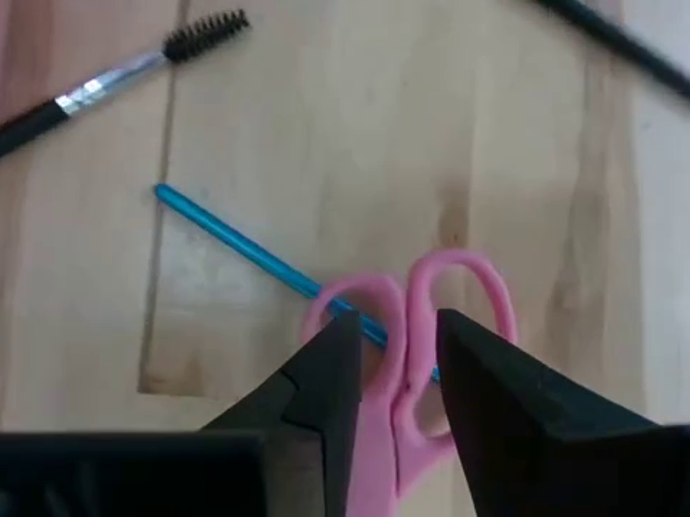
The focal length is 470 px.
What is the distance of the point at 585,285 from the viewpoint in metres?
0.14

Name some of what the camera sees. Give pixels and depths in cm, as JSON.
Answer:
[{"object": "thin blue brush", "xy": [237, 237], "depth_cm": 13.0}]

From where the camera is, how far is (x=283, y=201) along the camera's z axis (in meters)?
0.13

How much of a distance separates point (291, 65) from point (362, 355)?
85mm

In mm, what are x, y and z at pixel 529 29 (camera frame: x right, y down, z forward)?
(57, -71, 143)

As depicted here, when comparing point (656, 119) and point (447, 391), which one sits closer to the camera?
point (447, 391)

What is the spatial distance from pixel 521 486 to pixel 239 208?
98mm

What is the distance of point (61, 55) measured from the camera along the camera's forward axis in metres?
0.13

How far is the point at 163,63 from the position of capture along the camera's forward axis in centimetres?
13.3

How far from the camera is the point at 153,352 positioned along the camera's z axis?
0.423ft

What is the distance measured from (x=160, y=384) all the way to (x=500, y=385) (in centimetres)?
9.5

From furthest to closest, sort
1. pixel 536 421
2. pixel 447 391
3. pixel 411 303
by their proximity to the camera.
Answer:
pixel 411 303 → pixel 447 391 → pixel 536 421

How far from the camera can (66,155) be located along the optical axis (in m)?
0.13

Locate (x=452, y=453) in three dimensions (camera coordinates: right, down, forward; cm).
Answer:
(2.9, 5.3, 12.7)

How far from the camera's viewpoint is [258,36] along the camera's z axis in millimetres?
136

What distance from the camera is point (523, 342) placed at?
137 millimetres

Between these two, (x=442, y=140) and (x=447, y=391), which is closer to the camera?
(x=447, y=391)

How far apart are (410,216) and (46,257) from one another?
0.328ft
